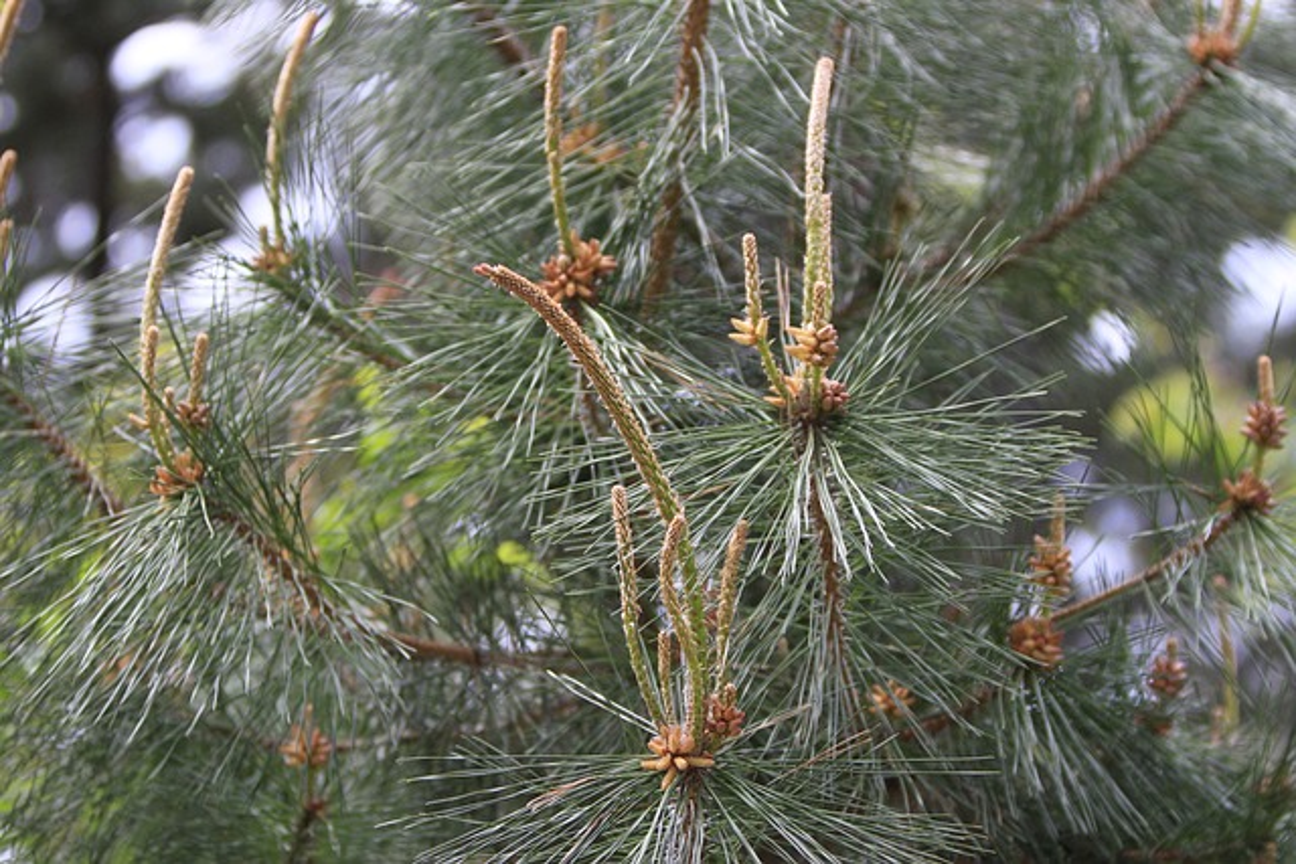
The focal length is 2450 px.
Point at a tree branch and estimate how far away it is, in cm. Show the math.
Pixel: (355, 624)
Opposite edges: (213, 514), (549, 664)
Apparent span = √((549 − 213)² + (664 − 514)²) = 368 px
Real span ≈ 24.3 cm
Depth = focal length × real span / apparent span = 2450 × 24.3 / 368 = 161.8 cm
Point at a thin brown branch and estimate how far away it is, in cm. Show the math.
Pixel: (1088, 608)
Opposite edges: (898, 737), (1238, 510)
Apparent span = √((1238 − 898)² + (737 − 510)²) = 409 px
Real span ≈ 28.1 cm
Depth = focal length × real span / apparent span = 2450 × 28.1 / 409 = 168.3 cm
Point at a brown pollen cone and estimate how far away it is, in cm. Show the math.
Pixel: (675, 755)
Opposite edges: (644, 759), (713, 759)
Apparent span = 713 − 644 = 69 px
Real span ≈ 3.8 cm
Depth = focal length × real span / apparent span = 2450 × 3.8 / 69 = 134.9 cm
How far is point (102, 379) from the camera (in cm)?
179.1
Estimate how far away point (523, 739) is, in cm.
172.7
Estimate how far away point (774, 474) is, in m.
1.437
